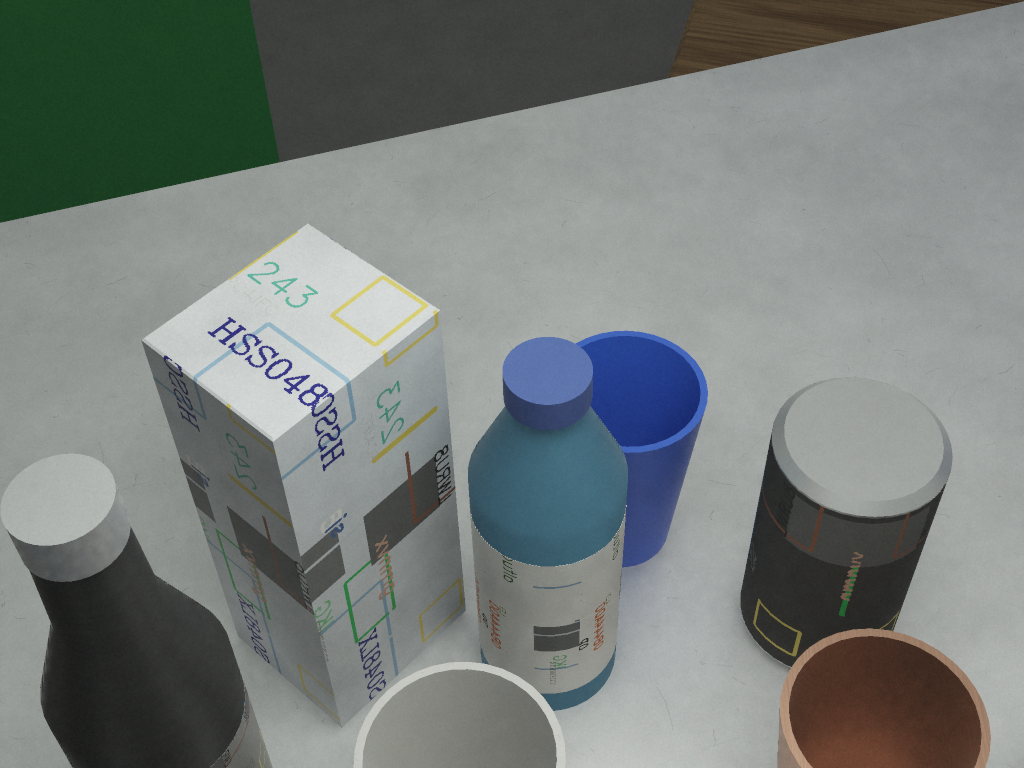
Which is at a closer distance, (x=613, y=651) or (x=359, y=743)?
(x=359, y=743)

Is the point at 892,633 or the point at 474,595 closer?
the point at 892,633

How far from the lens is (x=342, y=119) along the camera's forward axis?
2.137 metres

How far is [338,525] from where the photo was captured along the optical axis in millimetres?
487

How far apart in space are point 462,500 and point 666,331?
0.484ft

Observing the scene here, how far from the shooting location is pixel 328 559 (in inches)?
19.45

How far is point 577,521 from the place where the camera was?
481mm

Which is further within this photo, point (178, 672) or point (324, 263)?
point (324, 263)

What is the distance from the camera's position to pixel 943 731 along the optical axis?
0.488 metres

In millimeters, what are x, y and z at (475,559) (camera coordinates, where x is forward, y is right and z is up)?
(529, -14, -67)

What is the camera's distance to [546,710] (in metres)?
0.487

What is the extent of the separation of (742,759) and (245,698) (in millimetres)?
214

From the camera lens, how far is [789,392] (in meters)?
0.688

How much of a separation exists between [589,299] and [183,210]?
0.781 feet

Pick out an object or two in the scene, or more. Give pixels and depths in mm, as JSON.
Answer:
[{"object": "bottle", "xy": [123, 634], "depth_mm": 394}]

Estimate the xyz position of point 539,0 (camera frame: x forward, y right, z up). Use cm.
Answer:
(233.3, 4.6, 64.3)

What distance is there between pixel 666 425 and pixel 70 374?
0.308 m

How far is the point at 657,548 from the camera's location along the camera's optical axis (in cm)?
62.3
